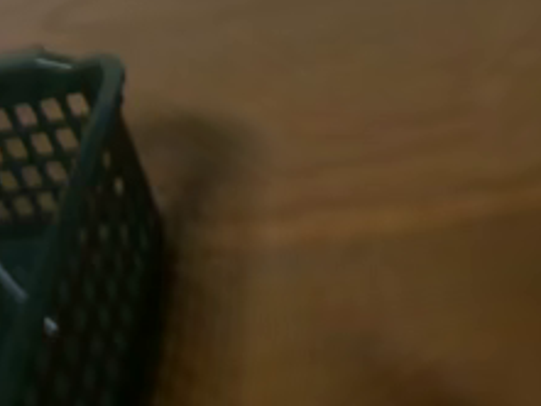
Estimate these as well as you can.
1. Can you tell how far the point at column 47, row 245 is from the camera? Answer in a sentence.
Measured from the camera, the point at column 47, row 245 is 0.240 metres away.
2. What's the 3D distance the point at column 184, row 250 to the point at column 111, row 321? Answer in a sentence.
The Euclidean distance from the point at column 184, row 250 to the point at column 111, row 321 measures 0.074 metres.
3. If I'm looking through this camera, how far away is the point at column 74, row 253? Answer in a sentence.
Relative to the camera, the point at column 74, row 253 sits at a depth of 0.255 metres.
